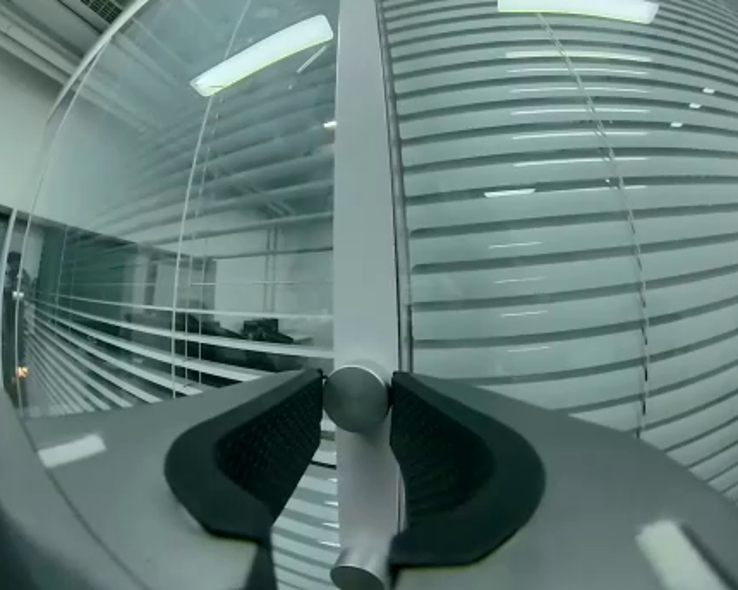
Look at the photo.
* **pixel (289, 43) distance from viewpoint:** 193 mm
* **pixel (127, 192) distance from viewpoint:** 253 mm
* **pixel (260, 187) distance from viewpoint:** 191 mm
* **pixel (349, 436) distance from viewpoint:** 138 mm
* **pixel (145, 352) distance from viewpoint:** 224 mm
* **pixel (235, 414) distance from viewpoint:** 69 mm
